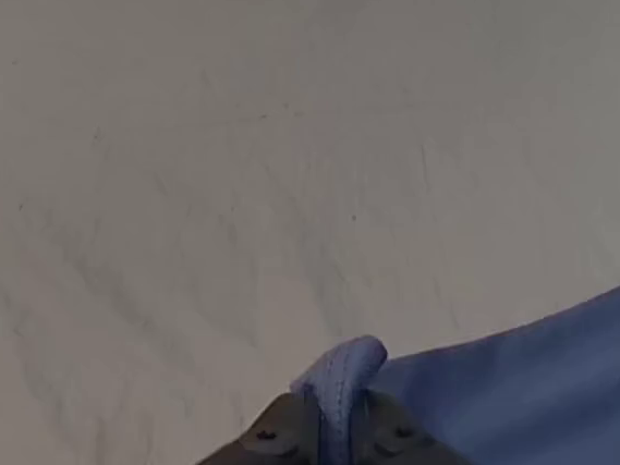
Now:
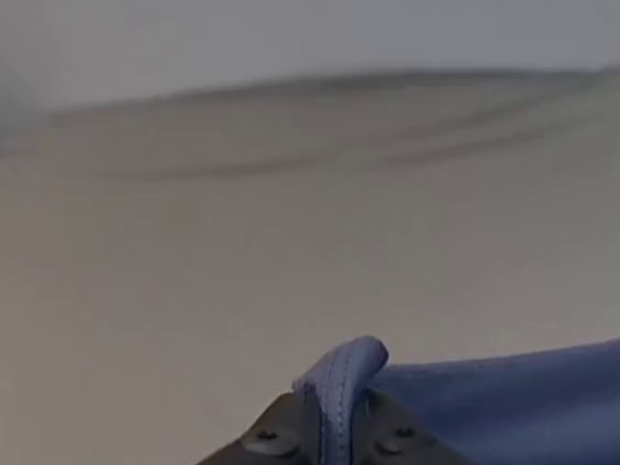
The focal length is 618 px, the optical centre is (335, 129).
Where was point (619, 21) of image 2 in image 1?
out of view
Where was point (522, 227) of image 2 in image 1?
out of view
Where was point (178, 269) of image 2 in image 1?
[2, 26]
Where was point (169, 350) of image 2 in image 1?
out of view
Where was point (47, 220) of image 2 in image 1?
out of view
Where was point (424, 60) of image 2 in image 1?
out of view
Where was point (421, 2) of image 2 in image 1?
out of view
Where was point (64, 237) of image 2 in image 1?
out of view
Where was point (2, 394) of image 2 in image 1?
out of view
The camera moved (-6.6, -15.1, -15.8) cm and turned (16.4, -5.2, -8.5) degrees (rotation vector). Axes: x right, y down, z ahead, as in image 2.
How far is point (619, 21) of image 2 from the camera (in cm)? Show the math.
Match in image 1: out of view, so can't triangulate
Estimated depth ≈ 115.9 cm
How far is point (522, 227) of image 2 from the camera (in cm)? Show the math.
Match in image 1: out of view, so can't triangulate
Estimated depth ≈ 72.5 cm
